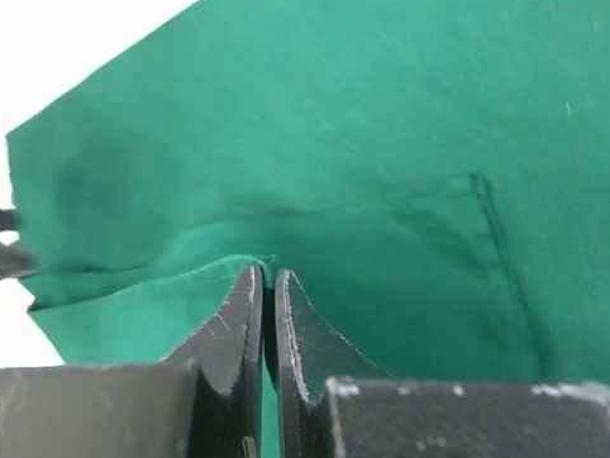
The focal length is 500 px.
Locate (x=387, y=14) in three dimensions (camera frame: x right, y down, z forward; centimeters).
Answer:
(4.4, -11.5, 26.6)

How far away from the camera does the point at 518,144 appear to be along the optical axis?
236mm

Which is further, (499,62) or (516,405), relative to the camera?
(499,62)

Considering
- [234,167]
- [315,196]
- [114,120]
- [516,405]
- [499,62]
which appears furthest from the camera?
[114,120]

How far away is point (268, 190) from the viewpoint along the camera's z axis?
1.012ft

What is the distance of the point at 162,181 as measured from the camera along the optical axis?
356 mm

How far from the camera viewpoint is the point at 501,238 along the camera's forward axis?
0.24m

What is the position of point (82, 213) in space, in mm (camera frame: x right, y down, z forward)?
(-187, -13, 407)

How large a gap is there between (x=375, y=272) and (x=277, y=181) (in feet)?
0.27

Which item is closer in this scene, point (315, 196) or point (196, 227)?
point (315, 196)

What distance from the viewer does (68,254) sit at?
0.42 m

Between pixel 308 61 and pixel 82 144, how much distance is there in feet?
0.72

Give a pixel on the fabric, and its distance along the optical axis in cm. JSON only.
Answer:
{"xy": [429, 100], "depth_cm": 25.6}

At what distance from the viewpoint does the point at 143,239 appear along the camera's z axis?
369 millimetres

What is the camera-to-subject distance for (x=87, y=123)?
1.309 feet

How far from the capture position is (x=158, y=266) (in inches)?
14.03

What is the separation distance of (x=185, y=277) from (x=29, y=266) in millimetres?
104

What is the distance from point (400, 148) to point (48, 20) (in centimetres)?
35.3
